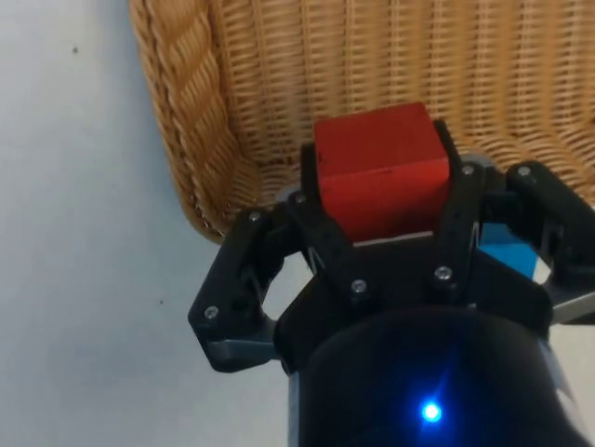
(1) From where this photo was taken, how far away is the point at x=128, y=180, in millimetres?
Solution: approximately 371 mm
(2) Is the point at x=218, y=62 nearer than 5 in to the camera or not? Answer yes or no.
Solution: no
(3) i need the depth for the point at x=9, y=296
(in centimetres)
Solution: approximately 41.1 cm
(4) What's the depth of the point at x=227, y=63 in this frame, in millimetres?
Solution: approximately 325 mm
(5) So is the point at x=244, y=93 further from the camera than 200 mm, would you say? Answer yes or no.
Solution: yes
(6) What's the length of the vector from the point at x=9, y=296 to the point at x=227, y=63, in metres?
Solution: approximately 0.236 m
